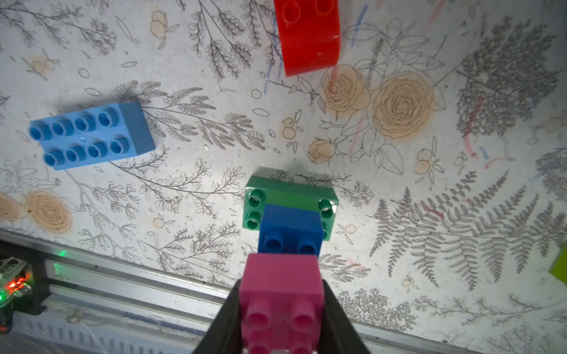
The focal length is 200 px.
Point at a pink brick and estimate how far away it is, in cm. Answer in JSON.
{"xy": [280, 293], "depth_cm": 7.1}
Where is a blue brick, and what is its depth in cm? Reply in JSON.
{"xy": [290, 226], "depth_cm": 9.9}
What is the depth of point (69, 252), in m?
0.183
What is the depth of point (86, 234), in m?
0.177
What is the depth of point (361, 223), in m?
0.158
